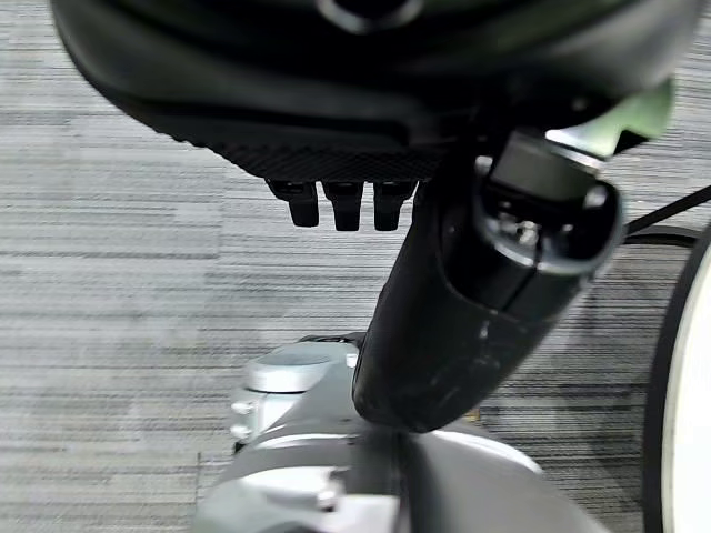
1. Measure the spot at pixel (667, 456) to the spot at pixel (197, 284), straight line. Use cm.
about 66.1 centimetres
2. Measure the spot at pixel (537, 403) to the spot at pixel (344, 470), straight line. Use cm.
about 62.0 centimetres
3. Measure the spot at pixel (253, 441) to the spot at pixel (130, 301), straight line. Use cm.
about 61.0 centimetres
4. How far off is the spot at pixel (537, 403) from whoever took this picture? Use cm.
about 61.9 centimetres
